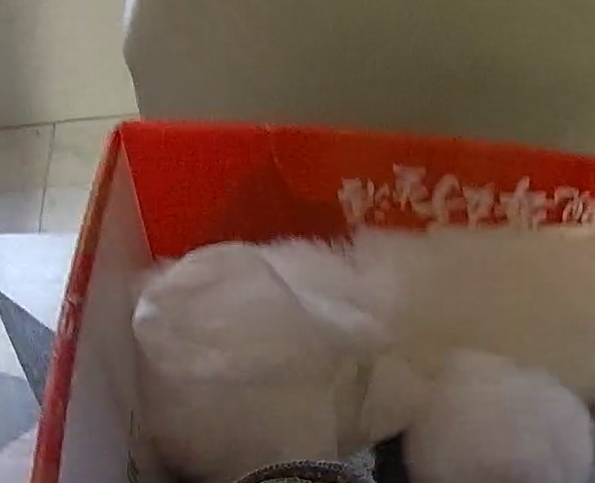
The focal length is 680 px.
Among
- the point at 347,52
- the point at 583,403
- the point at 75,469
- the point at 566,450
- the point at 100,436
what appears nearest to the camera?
the point at 75,469

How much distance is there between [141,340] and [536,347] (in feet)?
0.456

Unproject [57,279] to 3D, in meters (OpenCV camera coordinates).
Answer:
(-0.141, 0.018, 0.383)

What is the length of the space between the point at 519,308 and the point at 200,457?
12.6cm

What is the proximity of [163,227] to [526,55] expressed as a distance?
194 mm

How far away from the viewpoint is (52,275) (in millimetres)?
385

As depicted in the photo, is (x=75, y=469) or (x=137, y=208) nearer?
(x=75, y=469)

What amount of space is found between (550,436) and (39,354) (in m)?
0.252

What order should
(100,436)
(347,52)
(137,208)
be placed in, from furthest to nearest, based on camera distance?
(347,52) → (137,208) → (100,436)

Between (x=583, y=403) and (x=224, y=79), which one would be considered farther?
(x=224, y=79)

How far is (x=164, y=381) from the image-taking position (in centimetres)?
20.7

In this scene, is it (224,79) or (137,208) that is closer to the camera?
(137,208)

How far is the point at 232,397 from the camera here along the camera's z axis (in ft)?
0.687

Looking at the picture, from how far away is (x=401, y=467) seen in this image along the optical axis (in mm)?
219

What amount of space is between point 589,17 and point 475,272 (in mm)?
157

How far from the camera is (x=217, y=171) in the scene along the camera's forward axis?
276 millimetres

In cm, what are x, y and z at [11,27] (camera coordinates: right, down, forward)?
(-64.7, -50.1, 140.4)

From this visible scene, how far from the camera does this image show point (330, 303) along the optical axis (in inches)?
8.58

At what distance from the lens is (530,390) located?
0.221 metres

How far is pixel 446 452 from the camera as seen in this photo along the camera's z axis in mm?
206

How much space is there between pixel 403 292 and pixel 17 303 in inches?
9.34

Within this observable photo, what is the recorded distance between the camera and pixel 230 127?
26.8 centimetres

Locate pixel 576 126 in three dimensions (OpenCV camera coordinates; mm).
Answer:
(155, -70, 363)
